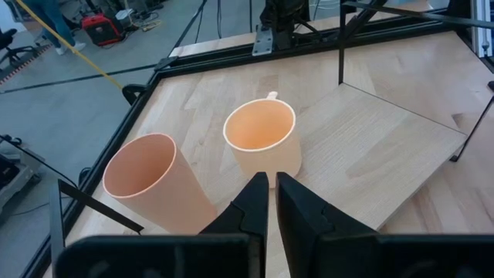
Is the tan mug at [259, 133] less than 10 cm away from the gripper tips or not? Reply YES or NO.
NO
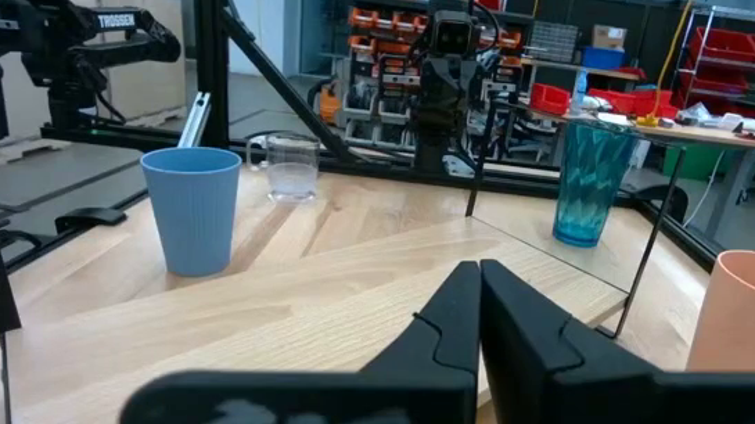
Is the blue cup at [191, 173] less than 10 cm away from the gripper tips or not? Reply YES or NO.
NO
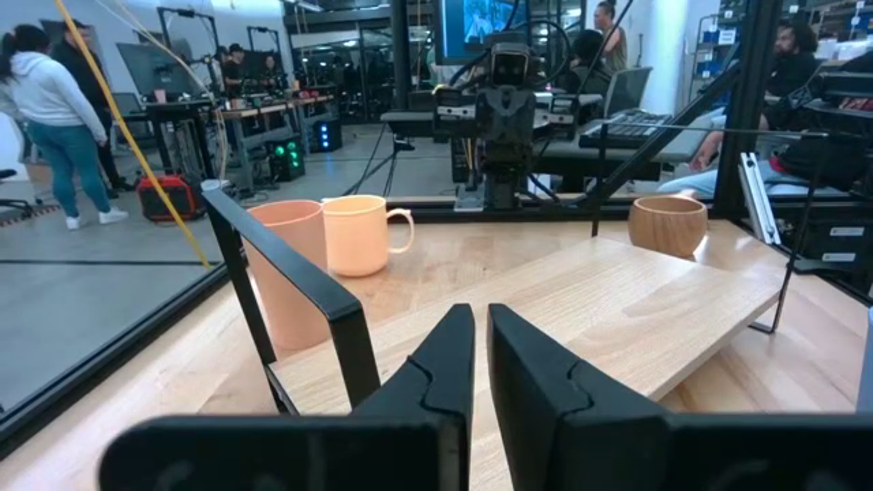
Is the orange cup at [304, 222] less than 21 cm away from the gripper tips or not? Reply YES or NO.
NO
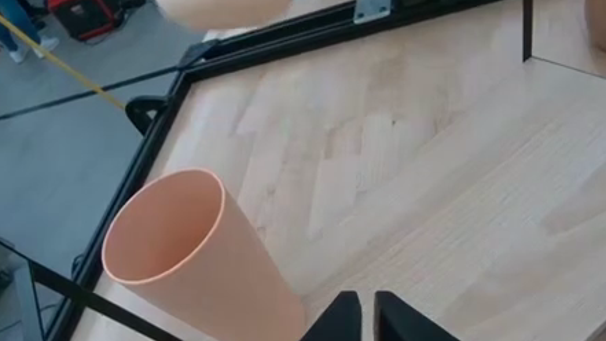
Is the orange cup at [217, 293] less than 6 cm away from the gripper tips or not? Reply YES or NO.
NO
